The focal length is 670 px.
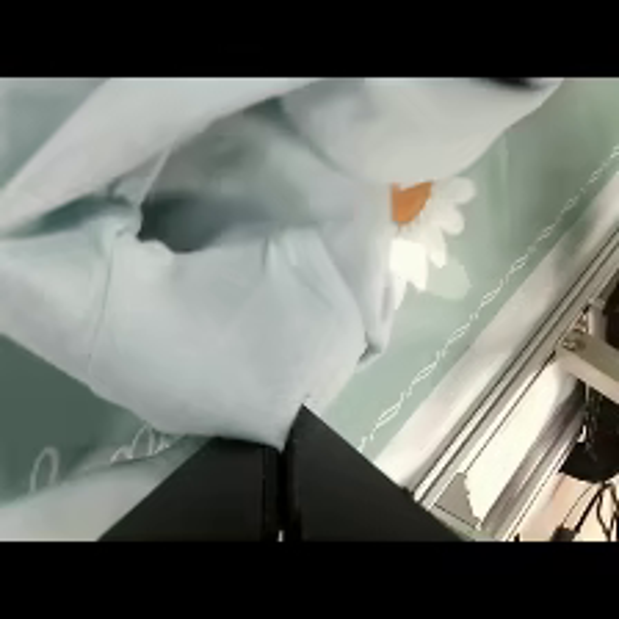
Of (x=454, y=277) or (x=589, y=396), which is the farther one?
(x=589, y=396)

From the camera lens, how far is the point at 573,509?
0.63 meters

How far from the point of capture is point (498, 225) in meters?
0.37

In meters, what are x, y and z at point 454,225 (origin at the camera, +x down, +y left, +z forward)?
(-0.048, -0.084, 0.335)

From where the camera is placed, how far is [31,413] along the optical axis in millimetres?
199

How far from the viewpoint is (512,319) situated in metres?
0.42

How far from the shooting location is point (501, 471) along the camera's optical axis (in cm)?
47.7

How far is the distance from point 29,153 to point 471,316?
271 mm

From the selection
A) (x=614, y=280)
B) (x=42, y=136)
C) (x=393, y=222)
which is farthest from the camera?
(x=614, y=280)

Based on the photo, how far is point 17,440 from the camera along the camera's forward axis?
0.652ft

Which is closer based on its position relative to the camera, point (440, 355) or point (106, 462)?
point (106, 462)

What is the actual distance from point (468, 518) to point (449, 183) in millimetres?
201

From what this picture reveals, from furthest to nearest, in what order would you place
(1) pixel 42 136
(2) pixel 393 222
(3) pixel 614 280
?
1. (3) pixel 614 280
2. (2) pixel 393 222
3. (1) pixel 42 136

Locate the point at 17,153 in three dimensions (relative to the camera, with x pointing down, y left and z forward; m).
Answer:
(-0.043, 0.069, 0.169)

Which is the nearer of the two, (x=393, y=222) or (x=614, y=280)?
(x=393, y=222)

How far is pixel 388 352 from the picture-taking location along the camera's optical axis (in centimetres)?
32.7

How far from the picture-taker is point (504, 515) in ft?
1.65

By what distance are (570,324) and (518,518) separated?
0.16 meters

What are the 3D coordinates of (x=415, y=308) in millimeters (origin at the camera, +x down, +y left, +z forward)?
(-6, -64, 333)

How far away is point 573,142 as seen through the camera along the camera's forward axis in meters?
0.40

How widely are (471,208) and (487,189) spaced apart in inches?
0.63

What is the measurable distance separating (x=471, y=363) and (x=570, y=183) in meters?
0.13

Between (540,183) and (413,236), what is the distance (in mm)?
124
